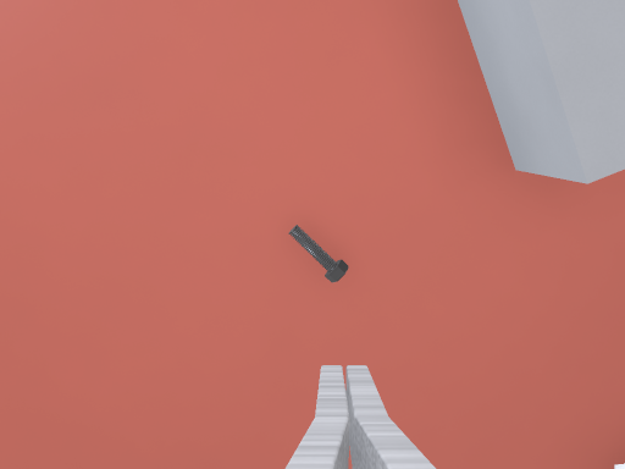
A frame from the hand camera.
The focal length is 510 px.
Give the 3D distance separating the block at (554, 82) and the bolt at (320, 255). (in cm)
Answer: 11 centimeters
How much is the distance from the surface at (404, 362) to the surface at (87, 291) in cm?
Answer: 15 centimeters
Does the gap between the lens and the bolt at (320, 255) exceed 10 centimeters?
Answer: Yes
Distance between the surface at (160, 396) and the surface at (518, 402) please
(in cm)
Answer: 17 centimeters
Distance from the surface at (595, 435) to the surface at (401, 196) in cm?
Answer: 15 centimeters
For this image, determine the depth of the surface at (401, 196). (in cm)
Answer: 22 centimeters
Say whether the surface at (518, 402) sits closer to the lens than the block at (554, 82) does.
Answer: No
